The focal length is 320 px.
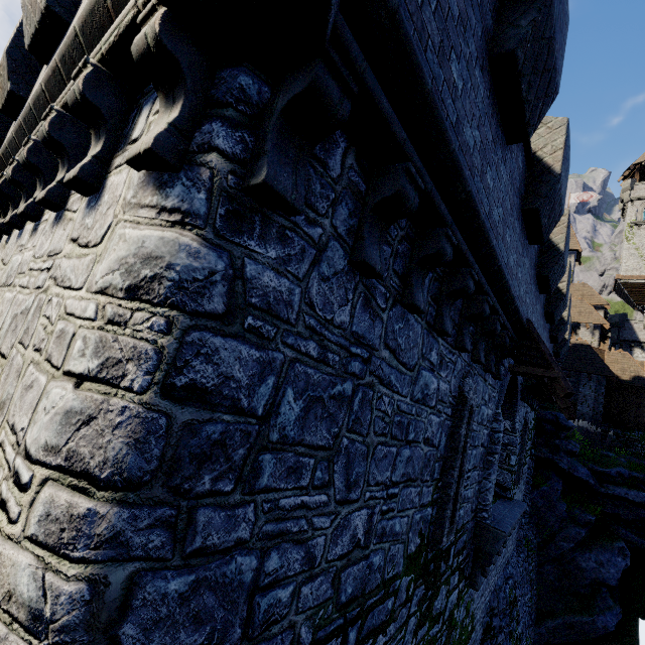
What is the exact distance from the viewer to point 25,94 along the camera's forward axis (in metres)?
6.25

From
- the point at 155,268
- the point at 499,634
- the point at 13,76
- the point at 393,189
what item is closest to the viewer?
the point at 155,268

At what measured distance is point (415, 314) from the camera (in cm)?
363

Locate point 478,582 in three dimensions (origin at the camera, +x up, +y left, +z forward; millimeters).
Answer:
(-5491, -3295, 6824)

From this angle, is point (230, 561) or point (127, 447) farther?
point (230, 561)

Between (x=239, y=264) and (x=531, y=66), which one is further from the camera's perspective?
(x=531, y=66)

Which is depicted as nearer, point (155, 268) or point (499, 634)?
point (155, 268)

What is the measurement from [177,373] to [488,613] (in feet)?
42.8

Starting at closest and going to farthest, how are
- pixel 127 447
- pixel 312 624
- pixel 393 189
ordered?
pixel 127 447 → pixel 393 189 → pixel 312 624

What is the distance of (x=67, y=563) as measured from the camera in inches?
57.1

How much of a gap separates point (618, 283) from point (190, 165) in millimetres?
67872

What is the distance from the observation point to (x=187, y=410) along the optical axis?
66.3 inches

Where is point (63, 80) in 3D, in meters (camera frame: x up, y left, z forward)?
(2.26, 2.41, 3.01)

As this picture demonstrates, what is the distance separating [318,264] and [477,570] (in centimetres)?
804

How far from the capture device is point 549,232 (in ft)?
21.3

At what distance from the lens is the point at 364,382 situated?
2.90 meters

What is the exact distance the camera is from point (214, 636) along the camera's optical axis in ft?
6.12

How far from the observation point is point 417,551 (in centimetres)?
442

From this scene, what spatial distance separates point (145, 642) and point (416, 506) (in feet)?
11.4

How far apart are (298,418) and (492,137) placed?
4025 millimetres

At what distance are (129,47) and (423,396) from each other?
419cm

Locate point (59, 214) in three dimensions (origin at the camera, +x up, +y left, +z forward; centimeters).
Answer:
(102, 246, 302)

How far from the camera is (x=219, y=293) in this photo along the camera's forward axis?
5.82ft
